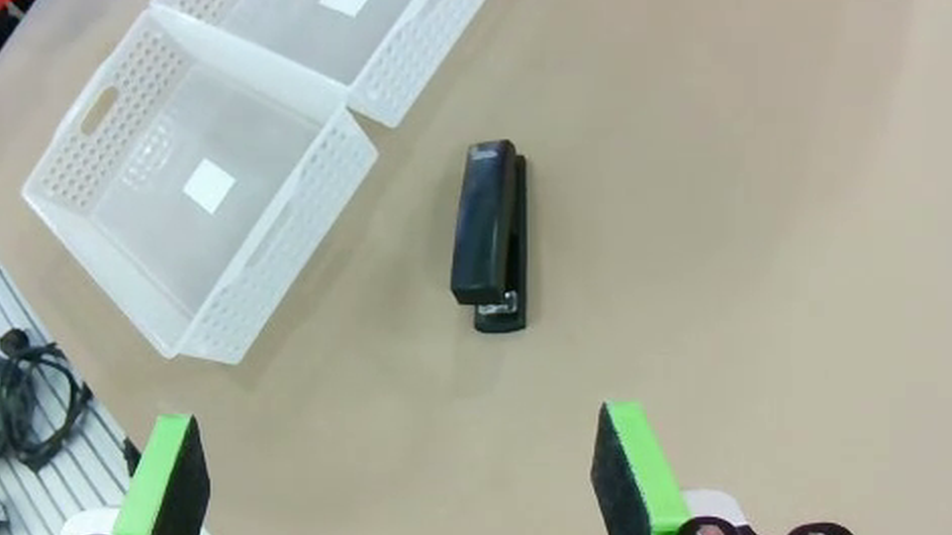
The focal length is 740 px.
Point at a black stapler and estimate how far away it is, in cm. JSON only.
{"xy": [490, 263], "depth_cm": 41.1}
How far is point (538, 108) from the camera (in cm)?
50.0
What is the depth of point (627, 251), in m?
0.432
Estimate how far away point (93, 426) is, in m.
0.762
